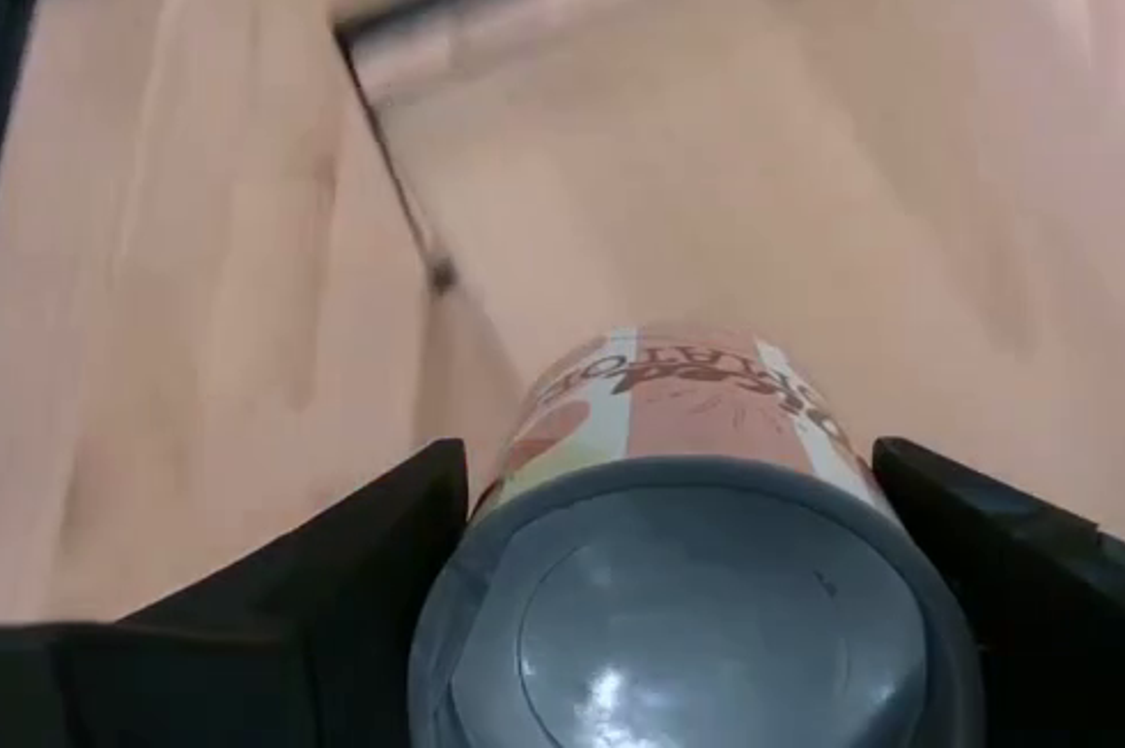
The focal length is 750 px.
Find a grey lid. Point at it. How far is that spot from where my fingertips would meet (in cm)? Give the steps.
Where the fingertips would meet: pixel (678, 466), depth ≈ 10.9 cm
Grey lid: pixel (680, 602), depth ≈ 7.6 cm
Forward = object depth - fingertip depth = 7.6 - 10.9 = -3.3 cm
Right of the fingertips ≈ -0.3 cm
Down from the fingertips ≈ 0.8 cm
Total distance = sqrt(forward^2 + right^2 + down^2) = sqrt((-3.3)^2 + (-0.3)^2 + 0.8^2) = 3.4 cm
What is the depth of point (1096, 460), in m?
0.19
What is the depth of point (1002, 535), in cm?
7.6
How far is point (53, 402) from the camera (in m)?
0.31
